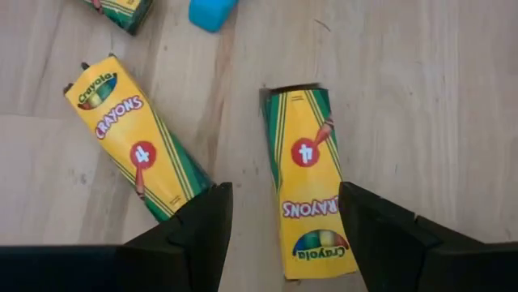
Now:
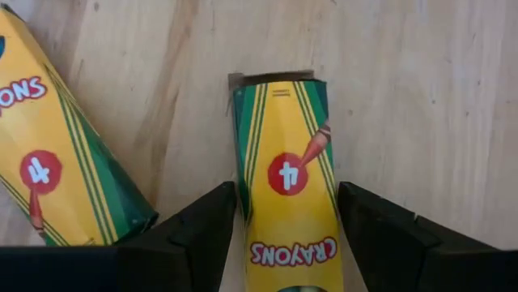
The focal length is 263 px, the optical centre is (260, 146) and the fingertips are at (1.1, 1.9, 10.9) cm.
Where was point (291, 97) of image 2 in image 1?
[304, 101]
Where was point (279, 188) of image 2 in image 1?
[299, 162]
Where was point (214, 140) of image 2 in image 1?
[251, 134]
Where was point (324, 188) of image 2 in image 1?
[332, 161]
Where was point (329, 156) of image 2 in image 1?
[334, 139]
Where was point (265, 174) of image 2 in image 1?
[289, 153]
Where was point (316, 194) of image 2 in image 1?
[326, 165]
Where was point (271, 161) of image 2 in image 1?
[293, 143]
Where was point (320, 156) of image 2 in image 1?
[327, 139]
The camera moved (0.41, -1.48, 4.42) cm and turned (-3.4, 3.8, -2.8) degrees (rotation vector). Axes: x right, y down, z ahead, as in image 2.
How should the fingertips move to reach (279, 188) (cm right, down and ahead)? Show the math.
Same point in image 1: (299, 162)
Lens distortion: small
Without the rotation = (299, 162) rotated by (3.4, -3.8, 2.8) degrees = (281, 148)
Disparity in y = 148 - 188 = -40 px
Pixels from centre = 148 - 146 = 2 px
Depth = (focal length * move down - pixels from centre * move ahead) / disparity = (263 * (-1.48) - 2 * 4.42) / (-40) = (-389.24 - 8.84) / (-40) = -398.08 / (-40) = 10.0 cm
Right of the camera = (x - centre x) * depth / focal length = (279 - 260) * 10.0 / 263 = 0.7 cm
Down from the camera = (y - centre y) * depth / focal length = (188 - 146) * 10.0 / 263 = 1.6 cm
Offset = (right, down, depth) - fingertips = (0.7, 1.6, 10.0) - (1.1, 1.9, 10.9) = (-0.4, -0.3, -0.9) cm
Between the fingers? yes
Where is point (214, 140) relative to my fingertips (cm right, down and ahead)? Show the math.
Same point in image 1: (251, 134)
Lens distortion: small
Without the rotation = (251, 134) rotated by (3.4, -3.8, 2.8) degrees = (234, 117)
Disparity in y = 117 - 140 = -23 px
Pixels from centre = 117 - 146 = -29 px
Depth = (focal length * move down - pixels from centre * move ahead) / disparity = (263 * (-1.48) - (-29) * 4.42) / (-23) = (-389.24 - (-128.18)) / (-23) = -261.06 / (-23) = 11.4 cm
Right of the camera = (x - centre x) * depth / focal length = (214 - 260) * 11.4 / 263 = -2.0 cm
Down from the camera = (y - centre y) * depth / focal length = (140 - 146) * 11.4 / 263 = -0.3 cm
Offset = (right, down, depth) - fingertips = (-2.0, -0.3, 11.4) - (1.1, 1.9, 10.9) = (-3.1, -2.2, 0.5) cm
Between the fingers? no
